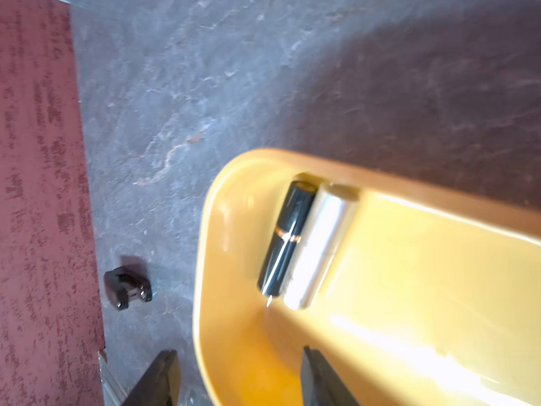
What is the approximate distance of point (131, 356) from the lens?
450mm

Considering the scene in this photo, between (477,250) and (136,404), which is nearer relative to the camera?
(136,404)

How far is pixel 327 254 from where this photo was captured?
159mm

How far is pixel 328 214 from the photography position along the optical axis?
15.1 centimetres

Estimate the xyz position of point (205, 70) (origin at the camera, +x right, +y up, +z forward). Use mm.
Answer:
(-60, 111, 242)

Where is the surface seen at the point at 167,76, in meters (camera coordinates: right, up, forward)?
(-0.110, 0.125, 0.280)

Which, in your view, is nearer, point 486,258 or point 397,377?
point 486,258

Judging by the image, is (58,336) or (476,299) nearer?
(476,299)

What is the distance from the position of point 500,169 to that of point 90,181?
56.8 cm

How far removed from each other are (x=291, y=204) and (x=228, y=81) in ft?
0.39

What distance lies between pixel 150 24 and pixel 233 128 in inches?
6.76

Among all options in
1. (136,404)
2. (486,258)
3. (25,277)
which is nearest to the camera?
(136,404)

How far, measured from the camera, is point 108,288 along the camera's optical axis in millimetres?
367

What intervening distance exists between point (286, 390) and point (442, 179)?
0.516 ft

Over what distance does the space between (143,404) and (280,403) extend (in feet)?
0.47

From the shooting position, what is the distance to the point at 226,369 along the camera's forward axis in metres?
0.19

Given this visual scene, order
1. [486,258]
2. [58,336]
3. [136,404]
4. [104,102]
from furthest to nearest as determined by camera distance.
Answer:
1. [58,336]
2. [104,102]
3. [486,258]
4. [136,404]

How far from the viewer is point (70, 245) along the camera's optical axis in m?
0.53

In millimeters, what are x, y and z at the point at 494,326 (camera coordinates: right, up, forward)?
(95, -50, 129)

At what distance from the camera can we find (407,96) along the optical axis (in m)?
0.15

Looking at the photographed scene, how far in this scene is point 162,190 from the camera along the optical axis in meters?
0.31

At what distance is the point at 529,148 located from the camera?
124 millimetres

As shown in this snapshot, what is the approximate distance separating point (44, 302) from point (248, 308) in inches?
21.83
